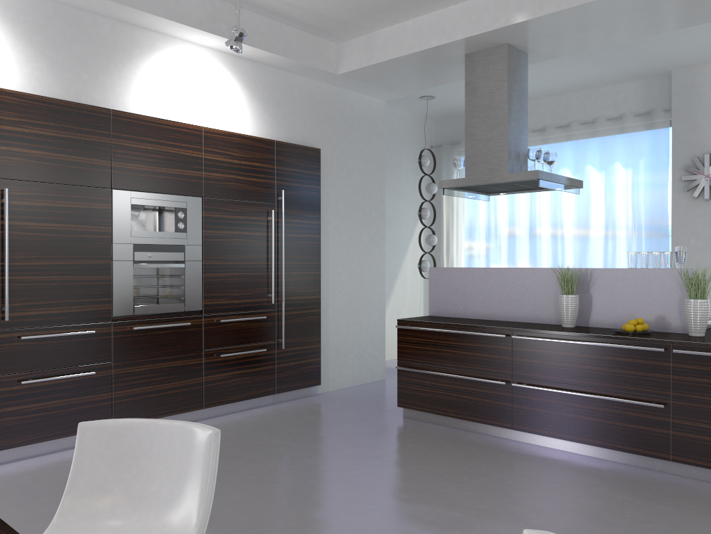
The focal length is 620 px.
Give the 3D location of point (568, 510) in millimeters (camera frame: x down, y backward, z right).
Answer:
(1318, -3345, 1156)

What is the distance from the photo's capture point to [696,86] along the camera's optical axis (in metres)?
6.77

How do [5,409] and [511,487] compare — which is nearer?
[511,487]

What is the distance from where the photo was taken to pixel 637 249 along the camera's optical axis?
7266 millimetres

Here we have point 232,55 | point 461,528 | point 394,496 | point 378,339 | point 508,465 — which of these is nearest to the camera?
point 461,528

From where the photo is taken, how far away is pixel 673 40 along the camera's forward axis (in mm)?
5997

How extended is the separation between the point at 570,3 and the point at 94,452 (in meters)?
4.28

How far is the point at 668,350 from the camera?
388 cm

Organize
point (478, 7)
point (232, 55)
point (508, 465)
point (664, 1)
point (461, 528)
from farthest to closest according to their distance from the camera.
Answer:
1. point (232, 55)
2. point (478, 7)
3. point (664, 1)
4. point (508, 465)
5. point (461, 528)

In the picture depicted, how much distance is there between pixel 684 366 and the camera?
3.82 m

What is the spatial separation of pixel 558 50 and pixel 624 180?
256cm

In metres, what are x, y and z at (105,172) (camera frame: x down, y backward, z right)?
(-0.70, -4.60, -1.86)

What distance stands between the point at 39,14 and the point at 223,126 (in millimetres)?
1638

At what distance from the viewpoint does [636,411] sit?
158 inches

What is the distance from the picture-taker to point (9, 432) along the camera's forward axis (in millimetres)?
4115

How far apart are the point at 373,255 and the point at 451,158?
2801 millimetres

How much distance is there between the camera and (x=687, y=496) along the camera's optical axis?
11.6 feet

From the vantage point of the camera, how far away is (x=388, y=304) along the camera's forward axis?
852cm

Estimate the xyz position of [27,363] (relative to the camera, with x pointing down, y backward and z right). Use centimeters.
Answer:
(66, -420, -224)

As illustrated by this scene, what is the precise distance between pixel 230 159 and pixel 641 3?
11.3 feet

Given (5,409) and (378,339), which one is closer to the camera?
(5,409)

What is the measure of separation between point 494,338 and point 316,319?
2.10m

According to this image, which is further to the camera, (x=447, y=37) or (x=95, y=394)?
(x=447, y=37)
